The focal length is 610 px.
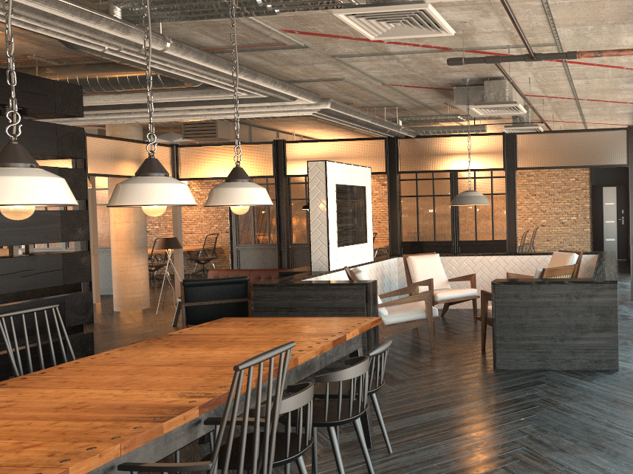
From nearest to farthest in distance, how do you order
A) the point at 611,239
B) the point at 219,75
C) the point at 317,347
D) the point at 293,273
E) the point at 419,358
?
the point at 317,347, the point at 219,75, the point at 419,358, the point at 293,273, the point at 611,239

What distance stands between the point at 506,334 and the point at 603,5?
3.00 metres

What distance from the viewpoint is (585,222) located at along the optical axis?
13.3 metres

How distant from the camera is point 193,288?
791 cm

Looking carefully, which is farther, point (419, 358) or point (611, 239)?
point (611, 239)

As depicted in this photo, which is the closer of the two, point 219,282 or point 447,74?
point 447,74

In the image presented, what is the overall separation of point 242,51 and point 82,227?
221cm

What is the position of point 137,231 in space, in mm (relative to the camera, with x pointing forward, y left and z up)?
(11531, 2701, 96)

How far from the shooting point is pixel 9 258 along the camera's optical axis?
20.3ft

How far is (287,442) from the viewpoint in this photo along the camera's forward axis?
2821mm

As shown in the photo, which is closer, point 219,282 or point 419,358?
point 419,358

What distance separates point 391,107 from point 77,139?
439 centimetres

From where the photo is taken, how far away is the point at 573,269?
5.93 m

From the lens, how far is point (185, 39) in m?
6.27

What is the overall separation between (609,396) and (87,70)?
5786mm

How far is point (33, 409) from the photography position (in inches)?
112

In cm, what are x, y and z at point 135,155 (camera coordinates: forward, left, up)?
(1131, 269, 130)

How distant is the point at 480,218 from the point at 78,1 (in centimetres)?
713

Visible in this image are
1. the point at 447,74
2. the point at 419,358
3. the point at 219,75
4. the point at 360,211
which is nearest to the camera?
the point at 219,75

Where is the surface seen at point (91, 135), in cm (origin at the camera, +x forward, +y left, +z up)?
(1053, 305, 148)

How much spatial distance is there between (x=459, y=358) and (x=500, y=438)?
2.26 m

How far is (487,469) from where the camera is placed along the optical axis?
11.3ft

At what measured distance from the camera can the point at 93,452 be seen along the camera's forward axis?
223 centimetres
